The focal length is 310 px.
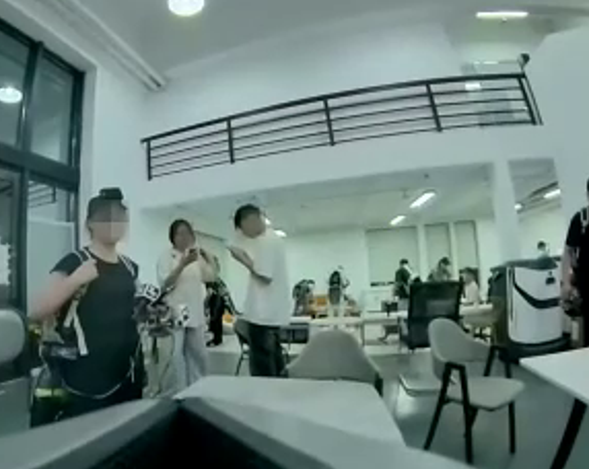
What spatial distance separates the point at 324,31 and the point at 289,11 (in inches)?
25.79

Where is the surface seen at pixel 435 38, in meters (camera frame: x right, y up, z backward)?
(2.387, 3.000, -4.640)

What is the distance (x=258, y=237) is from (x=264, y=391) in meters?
1.442

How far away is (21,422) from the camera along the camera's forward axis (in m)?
1.571

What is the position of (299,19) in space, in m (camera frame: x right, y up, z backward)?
(0.294, 3.517, -4.769)

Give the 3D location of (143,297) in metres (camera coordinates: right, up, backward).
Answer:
(-0.596, -0.259, -1.136)

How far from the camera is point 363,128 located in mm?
4569

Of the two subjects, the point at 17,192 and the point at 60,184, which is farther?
the point at 60,184

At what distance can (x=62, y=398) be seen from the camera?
908 millimetres

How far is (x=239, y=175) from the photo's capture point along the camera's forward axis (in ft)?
15.006

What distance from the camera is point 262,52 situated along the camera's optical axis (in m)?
4.923

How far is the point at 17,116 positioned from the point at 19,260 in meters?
1.857

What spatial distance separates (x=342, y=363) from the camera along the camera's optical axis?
166.4 centimetres

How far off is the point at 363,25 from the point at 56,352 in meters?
5.832

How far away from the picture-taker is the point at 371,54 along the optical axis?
15.439ft

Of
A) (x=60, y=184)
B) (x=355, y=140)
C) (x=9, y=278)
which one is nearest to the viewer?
(x=9, y=278)

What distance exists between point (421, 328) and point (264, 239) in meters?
1.655

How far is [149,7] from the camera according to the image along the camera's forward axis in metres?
3.805

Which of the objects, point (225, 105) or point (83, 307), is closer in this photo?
point (83, 307)

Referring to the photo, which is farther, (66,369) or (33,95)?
(33,95)

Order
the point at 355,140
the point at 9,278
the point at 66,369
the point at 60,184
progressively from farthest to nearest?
the point at 355,140 → the point at 60,184 → the point at 9,278 → the point at 66,369

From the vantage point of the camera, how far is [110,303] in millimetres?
1062

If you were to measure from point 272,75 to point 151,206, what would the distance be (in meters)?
2.938
